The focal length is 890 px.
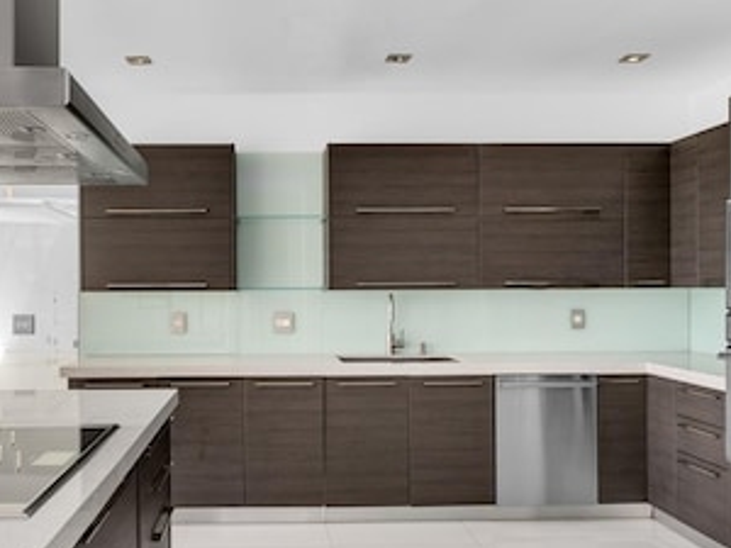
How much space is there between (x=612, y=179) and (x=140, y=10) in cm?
285

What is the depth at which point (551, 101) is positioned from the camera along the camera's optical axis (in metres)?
5.61

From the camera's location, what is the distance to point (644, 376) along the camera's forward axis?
4975 millimetres

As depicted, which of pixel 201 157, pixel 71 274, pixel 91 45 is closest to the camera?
pixel 91 45

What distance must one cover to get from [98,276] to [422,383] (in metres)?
1.90

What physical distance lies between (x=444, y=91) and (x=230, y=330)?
1.93 meters

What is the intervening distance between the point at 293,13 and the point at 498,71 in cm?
159

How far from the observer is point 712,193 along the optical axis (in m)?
4.76

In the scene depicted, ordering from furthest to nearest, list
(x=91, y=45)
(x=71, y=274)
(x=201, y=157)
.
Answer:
1. (x=71, y=274)
2. (x=201, y=157)
3. (x=91, y=45)

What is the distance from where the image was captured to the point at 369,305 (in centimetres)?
541

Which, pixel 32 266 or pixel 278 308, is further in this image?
pixel 32 266

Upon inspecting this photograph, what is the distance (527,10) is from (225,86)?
193 centimetres

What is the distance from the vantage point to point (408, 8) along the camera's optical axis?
381 cm

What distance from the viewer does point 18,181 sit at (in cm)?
298

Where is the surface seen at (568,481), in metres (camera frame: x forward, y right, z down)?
(4.92, 1.09, 1.12)

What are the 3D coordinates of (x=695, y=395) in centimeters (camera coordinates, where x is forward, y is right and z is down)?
(444, 157, 59)

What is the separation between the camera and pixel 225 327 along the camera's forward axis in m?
5.31

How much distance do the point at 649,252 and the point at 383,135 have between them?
168 centimetres

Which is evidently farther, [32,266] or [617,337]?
[32,266]

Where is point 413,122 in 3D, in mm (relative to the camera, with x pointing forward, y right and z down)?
(5495, 275, -917)

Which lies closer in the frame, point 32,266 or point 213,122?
point 213,122

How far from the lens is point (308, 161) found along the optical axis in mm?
5377

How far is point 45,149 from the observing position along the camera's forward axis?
7.91 ft
